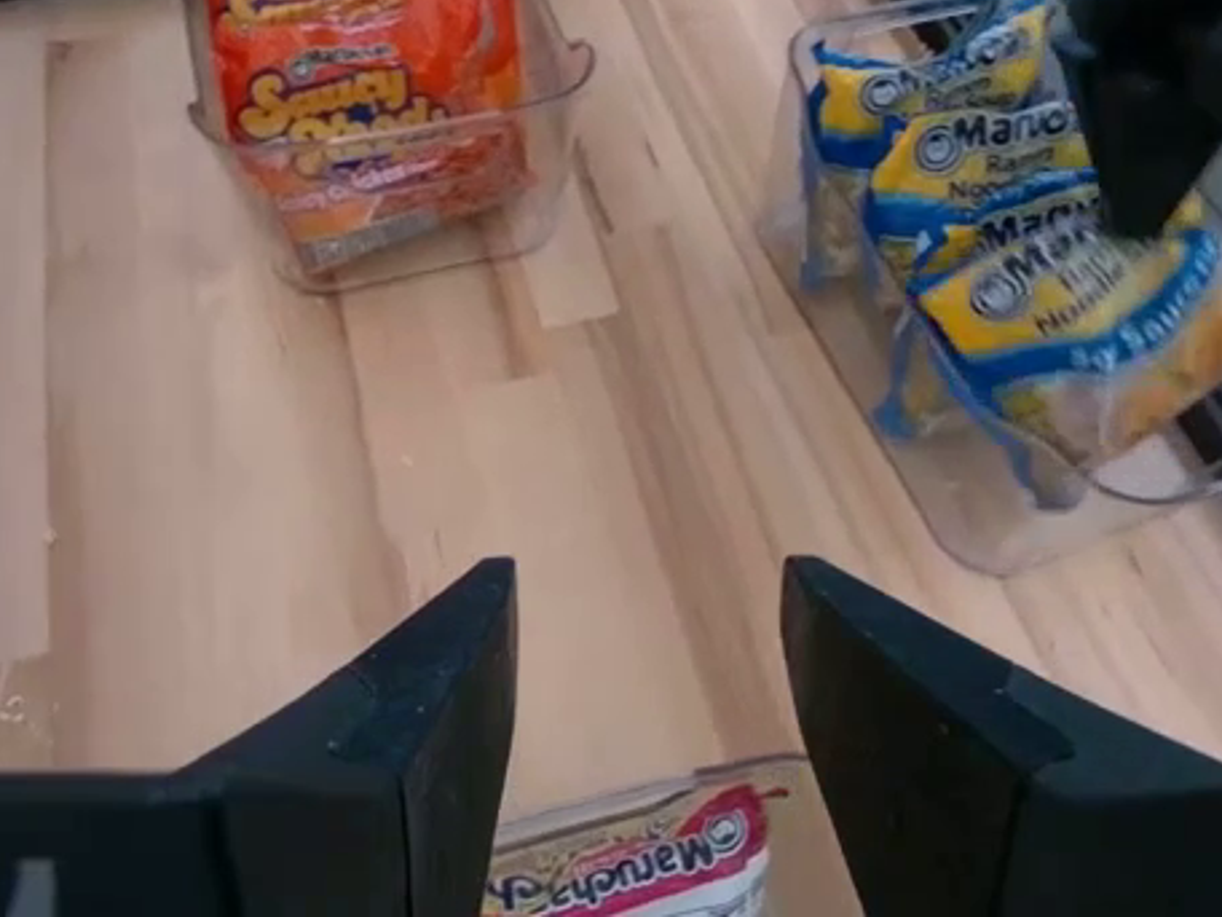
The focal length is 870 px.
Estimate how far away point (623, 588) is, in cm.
37.9
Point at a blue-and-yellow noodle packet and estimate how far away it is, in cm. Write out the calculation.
Position in the image: (1094, 325)
Edge pixels: (1092, 225), (1187, 405)
Apparent span = √((1187 - 1092)² + (405 - 225)²) = 204 px
True span ≈ 8.3 cm
Distance = focal length · true span / apparent span = 870 · 8.3 / 204 = 35.4 cm
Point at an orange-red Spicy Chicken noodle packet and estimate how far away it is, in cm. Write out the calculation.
Position in the image: (365, 36)
Edge pixels: (225, 114), (519, 93)
Apparent span = √((519 - 225)² + (114 - 93)²) = 295 px
True span ≈ 13.6 cm
Distance = focal length · true span / apparent span = 870 · 13.6 / 295 = 40.1 cm
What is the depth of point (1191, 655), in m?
0.383
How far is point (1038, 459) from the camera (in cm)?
35.2
